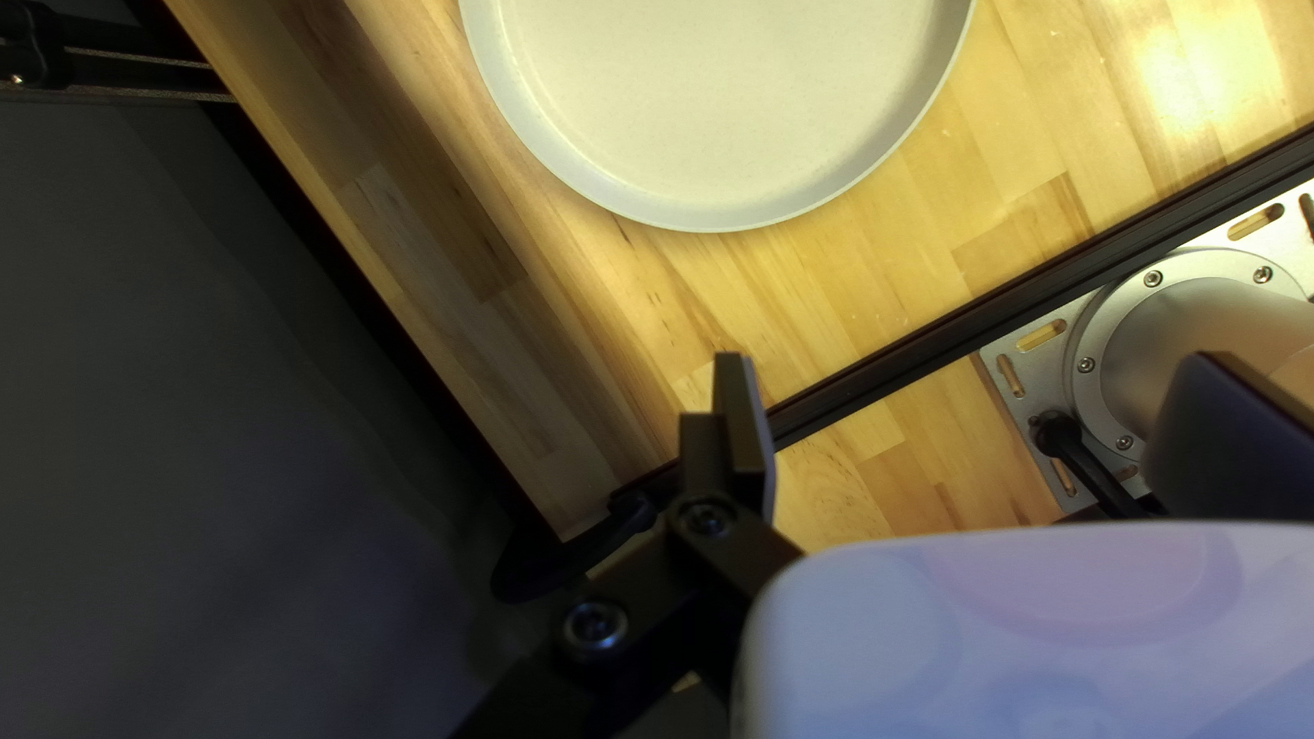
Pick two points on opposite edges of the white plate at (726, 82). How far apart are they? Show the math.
Real size ~ 21.3 cm
Edge pixels: (504, 116), (922, 116)
Size in the image = 922 - 504 = 418 px
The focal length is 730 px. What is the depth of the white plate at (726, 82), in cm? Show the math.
Depth = focal length * real size / size in the image = 730 * 21.3 / 418 = 37.2 cm
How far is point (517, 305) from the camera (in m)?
0.429
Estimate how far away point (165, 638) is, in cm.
32.4
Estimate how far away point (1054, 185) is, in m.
0.388
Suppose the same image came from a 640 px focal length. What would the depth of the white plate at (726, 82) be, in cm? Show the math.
Depth = focal length * real size / size in the image = 640 * 21.3 / 418 = 32.6 cm
